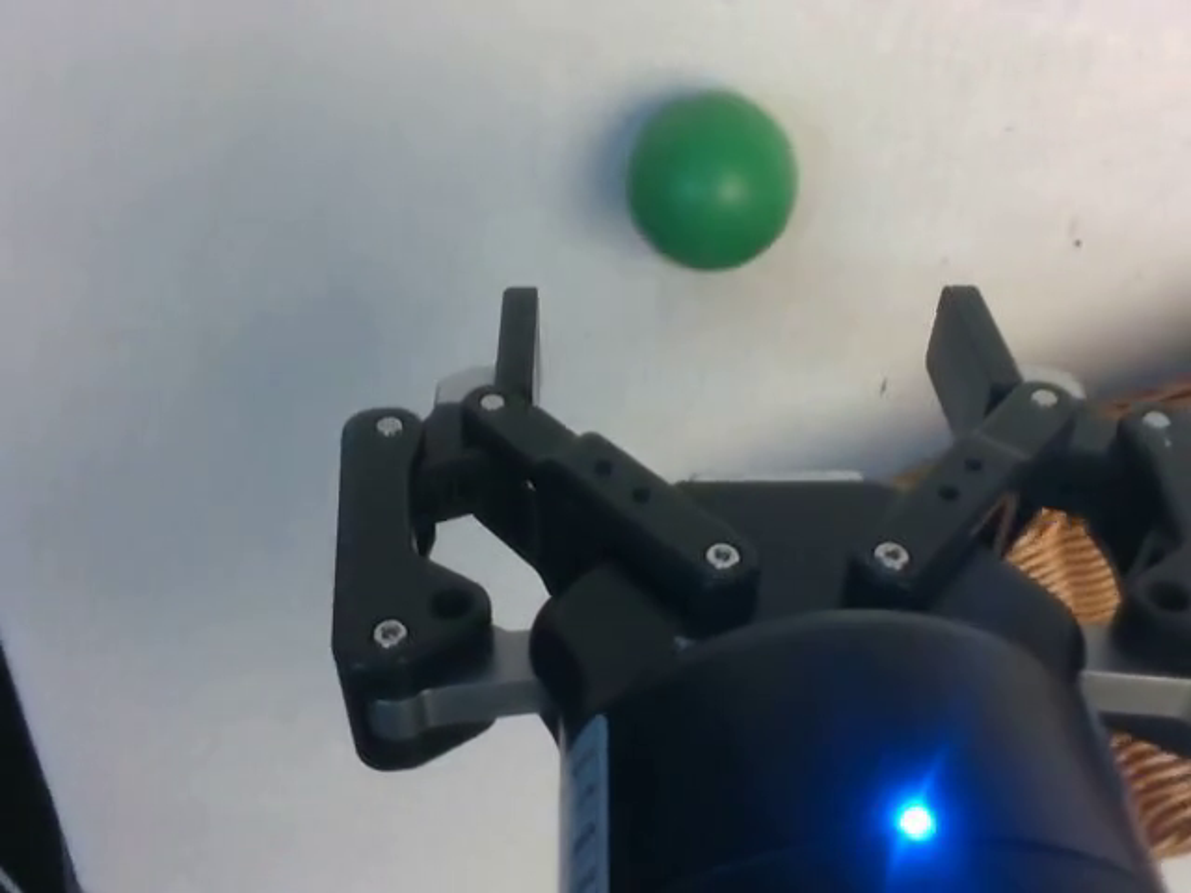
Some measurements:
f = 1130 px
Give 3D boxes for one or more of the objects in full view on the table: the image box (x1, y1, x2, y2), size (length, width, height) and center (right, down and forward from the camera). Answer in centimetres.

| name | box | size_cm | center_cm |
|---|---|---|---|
| green ball | [627, 91, 798, 270] | [3.8, 3.7, 4.3] | [2.8, -7.1, 28.6] |

